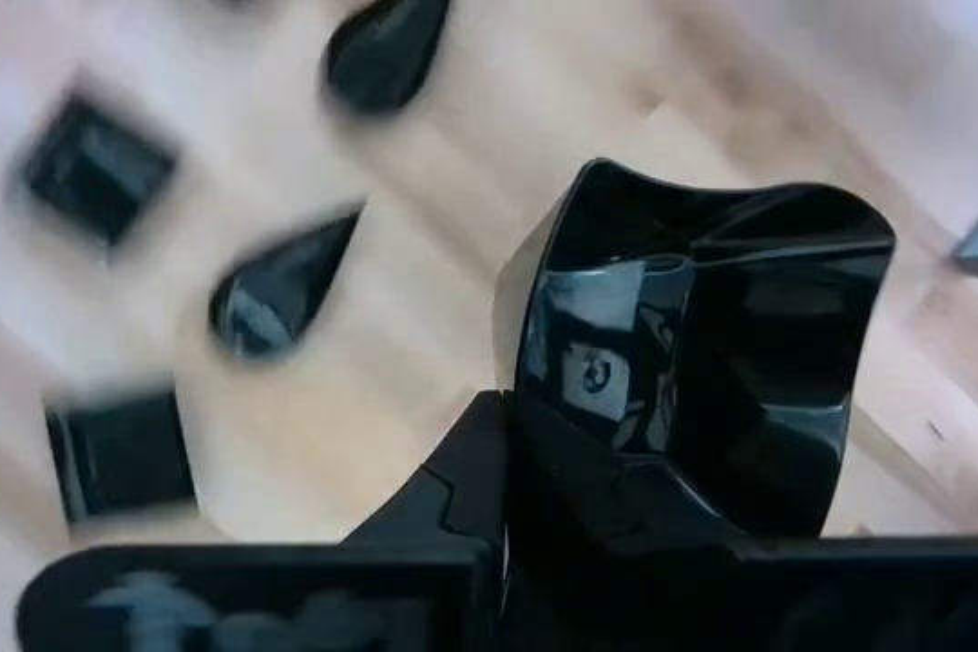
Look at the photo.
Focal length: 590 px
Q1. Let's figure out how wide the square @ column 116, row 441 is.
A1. Probably around 0.064 meters.

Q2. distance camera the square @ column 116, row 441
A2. It's roughly 0.289 meters from the lens.

